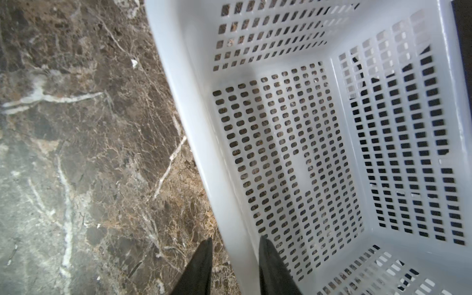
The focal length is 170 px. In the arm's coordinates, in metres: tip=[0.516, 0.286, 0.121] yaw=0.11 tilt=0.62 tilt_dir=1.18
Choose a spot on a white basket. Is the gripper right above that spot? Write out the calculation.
White basket: at (204, 153)
Spot straight below the gripper: (234, 244)
Gap right in the image ≈ -0.020 m
Gap up in the image ≈ 0.047 m
Image right, in the arm's axes = (cos(yaw), sin(yaw)) = (cos(0.11), sin(0.11)) = (0.994, 0.110)
Image up, in the arm's axes = (-sin(yaw), cos(yaw)) = (-0.110, 0.994)
Move = gap right × image right + gap up × image up = -0.020 × (0.994, 0.110) + 0.047 × (-0.110, 0.994) = (-0.025, 0.045) m
Goal = tip + move = (0.516, 0.286) + (-0.025, 0.045) = (0.491, 0.331) m
Length of the move = √((-0.025)² + 0.045²) = 0.051 m
Lined up (within 0.02 m)? 0.051 ≥ 0.02, so no
